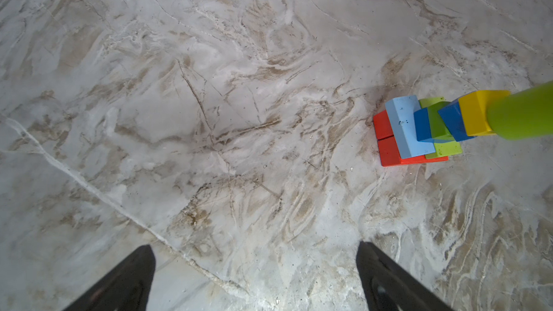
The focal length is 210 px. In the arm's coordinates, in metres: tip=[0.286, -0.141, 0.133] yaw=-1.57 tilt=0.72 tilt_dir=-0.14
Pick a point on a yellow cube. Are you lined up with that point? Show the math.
Yellow cube: at (474, 102)
Spot straight below the gripper: (240, 223)
Gap right in the picture ≈ 0.175 m
Gap up in the picture ≈ 0.091 m
Picture right, in the arm's axes = (cos(yaw), sin(yaw)) = (cos(-1.57), sin(-1.57)) = (0.001, -1.000)
Picture up, in the arm's axes = (-sin(yaw), cos(yaw)) = (1.000, 0.001)
Move = gap right * picture right + gap up * picture up = 0.175 * (0.001, -1.000) + 0.091 * (1.000, 0.001) = (0.091, -0.175) m
Target = tip + move = (0.286, -0.141) + (0.091, -0.175) = (0.377, -0.316) m
Length of the move = sqrt(0.091^2 + (-0.175)^2) = 0.197 m
Lined up (within 0.02 m)? 0.197 >= 0.02, so no
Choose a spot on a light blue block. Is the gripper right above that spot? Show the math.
Light blue block: at (401, 107)
Spot straight below the gripper: (240, 223)
Gap right in the picture ≈ 0.166 m
Gap up in the picture ≈ 0.110 m
Picture right, in the arm's axes = (cos(yaw), sin(yaw)) = (cos(-1.57), sin(-1.57)) = (0.001, -1.000)
Picture up, in the arm's axes = (-sin(yaw), cos(yaw)) = (1.000, 0.001)
Move = gap right * picture right + gap up * picture up = 0.166 * (0.001, -1.000) + 0.110 * (1.000, 0.001) = (0.110, -0.166) m
Target = tip + move = (0.286, -0.141) + (0.110, -0.166) = (0.396, -0.307) m
Length of the move = sqrt(0.110^2 + (-0.166)^2) = 0.199 m
Lined up (within 0.02 m)? 0.199 >= 0.02, so no
